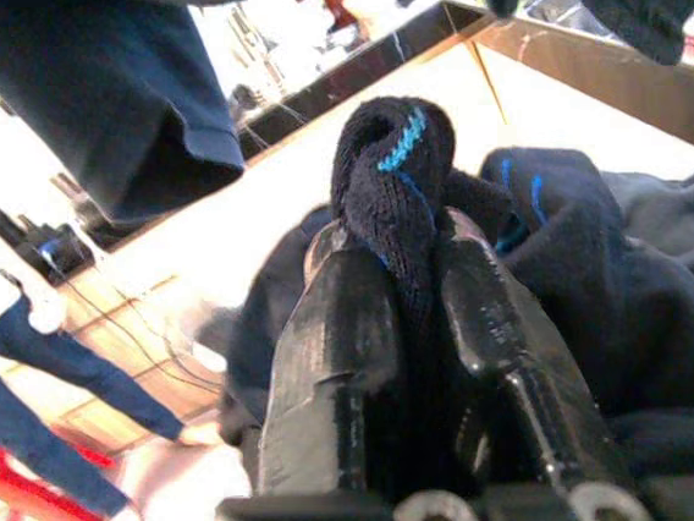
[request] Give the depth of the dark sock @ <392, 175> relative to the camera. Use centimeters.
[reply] Looks like 7.5 cm.
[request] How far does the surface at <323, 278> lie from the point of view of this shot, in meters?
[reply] The camera is 0.068 m from the surface at <323, 278>.
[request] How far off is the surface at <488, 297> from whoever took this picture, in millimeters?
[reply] Maybe 63 mm.
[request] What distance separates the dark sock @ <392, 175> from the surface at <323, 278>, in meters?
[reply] Around 0.020 m.
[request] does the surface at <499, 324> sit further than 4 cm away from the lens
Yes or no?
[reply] yes
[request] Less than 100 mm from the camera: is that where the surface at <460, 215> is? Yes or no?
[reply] yes
